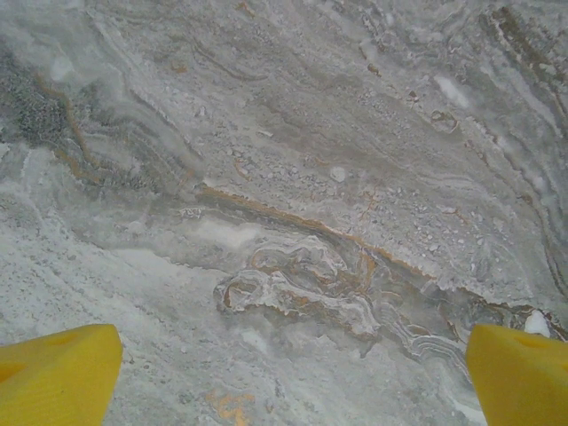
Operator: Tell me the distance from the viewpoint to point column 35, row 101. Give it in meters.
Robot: 0.196 meters.
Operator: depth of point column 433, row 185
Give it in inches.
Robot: 9.6 inches.
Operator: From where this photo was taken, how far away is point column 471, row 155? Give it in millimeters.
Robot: 254 millimeters.
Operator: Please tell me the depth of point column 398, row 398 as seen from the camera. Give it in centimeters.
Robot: 21.6 centimeters.
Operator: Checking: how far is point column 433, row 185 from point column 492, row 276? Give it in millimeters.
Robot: 76 millimeters.
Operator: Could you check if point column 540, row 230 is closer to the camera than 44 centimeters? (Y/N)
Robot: Y.
